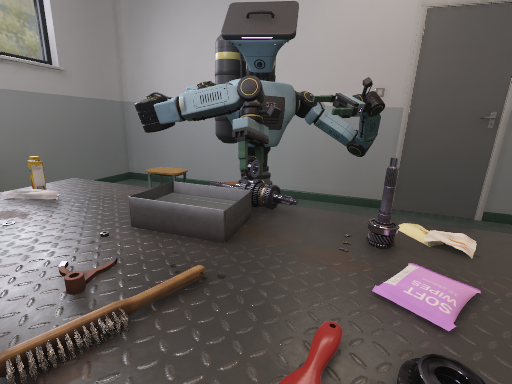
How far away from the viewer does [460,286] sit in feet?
1.455

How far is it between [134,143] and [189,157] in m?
0.900

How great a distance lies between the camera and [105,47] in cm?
337.1

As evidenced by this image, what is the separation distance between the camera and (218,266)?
51.0 cm

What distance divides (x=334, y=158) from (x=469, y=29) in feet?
5.413

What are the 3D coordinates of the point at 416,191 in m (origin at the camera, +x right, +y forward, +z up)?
(1.739, 2.906, 0.005)

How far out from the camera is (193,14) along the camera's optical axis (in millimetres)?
3174

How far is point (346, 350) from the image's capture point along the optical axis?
0.332 meters

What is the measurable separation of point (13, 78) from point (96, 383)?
10.740 ft

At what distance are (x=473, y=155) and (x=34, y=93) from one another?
4410 millimetres

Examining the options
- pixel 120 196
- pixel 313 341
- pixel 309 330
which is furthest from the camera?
pixel 120 196

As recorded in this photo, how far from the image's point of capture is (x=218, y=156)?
3507 mm

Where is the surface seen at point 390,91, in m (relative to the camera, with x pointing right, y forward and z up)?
(1.383, 2.759, 1.034)

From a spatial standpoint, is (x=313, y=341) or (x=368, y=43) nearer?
(x=313, y=341)

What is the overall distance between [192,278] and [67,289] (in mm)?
187

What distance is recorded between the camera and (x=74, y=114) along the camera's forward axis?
3.081 metres

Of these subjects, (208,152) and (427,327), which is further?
(208,152)

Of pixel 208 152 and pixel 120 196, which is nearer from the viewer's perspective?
pixel 120 196

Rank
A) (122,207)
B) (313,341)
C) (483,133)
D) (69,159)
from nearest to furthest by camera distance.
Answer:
(313,341)
(122,207)
(483,133)
(69,159)

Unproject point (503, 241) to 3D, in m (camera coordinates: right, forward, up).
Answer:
(0.625, 0.677, -0.125)

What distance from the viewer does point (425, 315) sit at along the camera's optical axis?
0.388m

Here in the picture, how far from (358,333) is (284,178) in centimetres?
298.0

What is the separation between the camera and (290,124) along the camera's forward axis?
123.49 inches
